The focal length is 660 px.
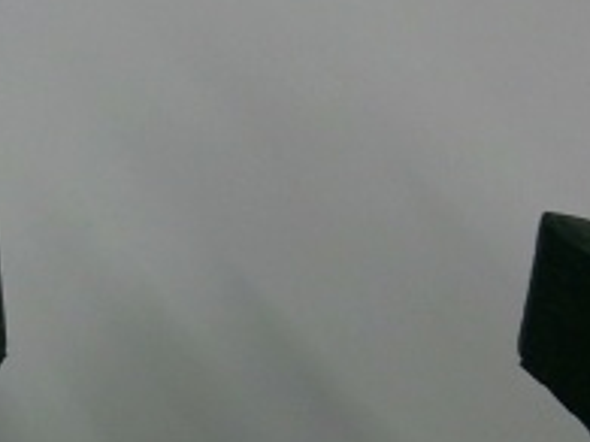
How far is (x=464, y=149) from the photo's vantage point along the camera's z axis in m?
0.181

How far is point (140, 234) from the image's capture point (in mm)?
137

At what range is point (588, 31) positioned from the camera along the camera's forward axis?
0.224 metres

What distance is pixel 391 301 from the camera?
152 mm

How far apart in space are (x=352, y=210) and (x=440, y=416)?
0.161 feet

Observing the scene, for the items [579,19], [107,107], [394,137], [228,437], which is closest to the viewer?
[228,437]

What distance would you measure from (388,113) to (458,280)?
47mm

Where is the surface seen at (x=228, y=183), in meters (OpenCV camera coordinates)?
(-0.016, -0.009, 0.150)

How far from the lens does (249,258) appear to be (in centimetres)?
14.4

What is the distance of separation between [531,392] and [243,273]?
0.227 feet

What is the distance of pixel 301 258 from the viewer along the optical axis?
0.487 ft

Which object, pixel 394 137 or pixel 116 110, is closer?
pixel 116 110

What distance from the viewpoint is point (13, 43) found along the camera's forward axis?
14.5 cm

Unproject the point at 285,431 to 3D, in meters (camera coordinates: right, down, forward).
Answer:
(-0.002, 0.041, 0.130)

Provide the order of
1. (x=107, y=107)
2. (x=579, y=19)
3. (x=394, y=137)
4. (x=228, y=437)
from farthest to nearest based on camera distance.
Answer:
(x=579, y=19) > (x=394, y=137) > (x=107, y=107) > (x=228, y=437)

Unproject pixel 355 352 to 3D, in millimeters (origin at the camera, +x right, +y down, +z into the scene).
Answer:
(12, 28, 143)

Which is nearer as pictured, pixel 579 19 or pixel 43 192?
pixel 43 192

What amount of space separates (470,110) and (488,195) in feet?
0.088

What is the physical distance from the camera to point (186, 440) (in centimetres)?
12.2

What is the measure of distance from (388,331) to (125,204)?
6.4 cm

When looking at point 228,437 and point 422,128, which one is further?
point 422,128

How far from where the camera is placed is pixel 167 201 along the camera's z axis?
143 millimetres
